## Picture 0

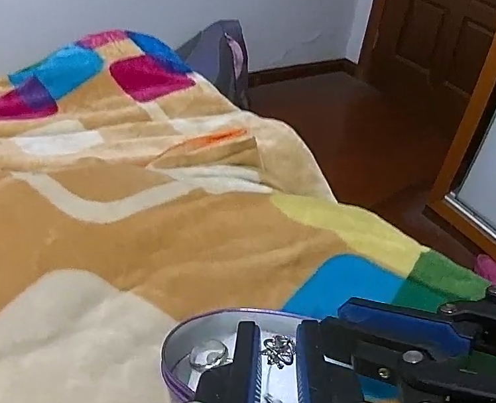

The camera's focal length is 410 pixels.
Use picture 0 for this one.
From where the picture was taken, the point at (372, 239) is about 312 millimetres away.
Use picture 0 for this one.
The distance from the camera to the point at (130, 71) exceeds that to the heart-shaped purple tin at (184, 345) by 412 millimetres.
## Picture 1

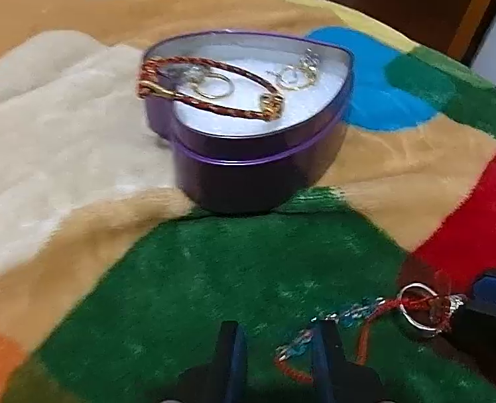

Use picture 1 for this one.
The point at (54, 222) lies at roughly 143 millimetres from the camera.
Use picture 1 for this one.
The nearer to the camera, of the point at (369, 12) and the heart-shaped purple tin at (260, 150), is the heart-shaped purple tin at (260, 150).
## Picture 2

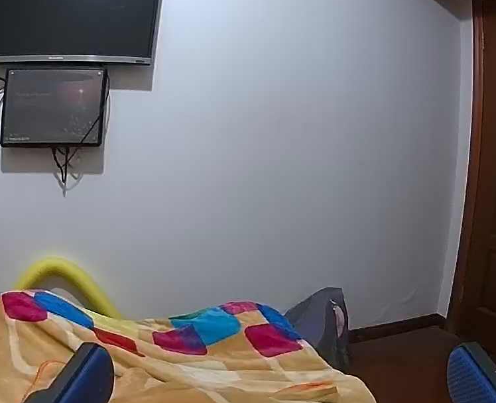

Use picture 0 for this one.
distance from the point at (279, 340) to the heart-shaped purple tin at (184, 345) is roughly 50 millimetres
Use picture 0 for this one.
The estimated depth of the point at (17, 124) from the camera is 524 millimetres.
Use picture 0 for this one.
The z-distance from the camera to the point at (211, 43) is 1339 millimetres.
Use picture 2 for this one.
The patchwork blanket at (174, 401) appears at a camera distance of 524 millimetres.
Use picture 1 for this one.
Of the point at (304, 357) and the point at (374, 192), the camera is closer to the point at (304, 357).
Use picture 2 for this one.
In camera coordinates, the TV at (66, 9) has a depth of 1292 millimetres.
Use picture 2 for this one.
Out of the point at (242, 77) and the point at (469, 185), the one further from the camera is the point at (469, 185).
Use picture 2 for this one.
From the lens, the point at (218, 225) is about 1689 millimetres away.
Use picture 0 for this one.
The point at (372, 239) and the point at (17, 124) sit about 508 millimetres from each other.
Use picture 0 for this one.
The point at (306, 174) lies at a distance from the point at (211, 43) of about 994 millimetres.
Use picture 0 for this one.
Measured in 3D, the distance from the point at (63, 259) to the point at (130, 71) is 437 millimetres.
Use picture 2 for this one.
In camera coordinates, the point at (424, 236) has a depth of 2122 millimetres.
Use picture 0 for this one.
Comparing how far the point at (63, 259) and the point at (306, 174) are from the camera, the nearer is the point at (63, 259).
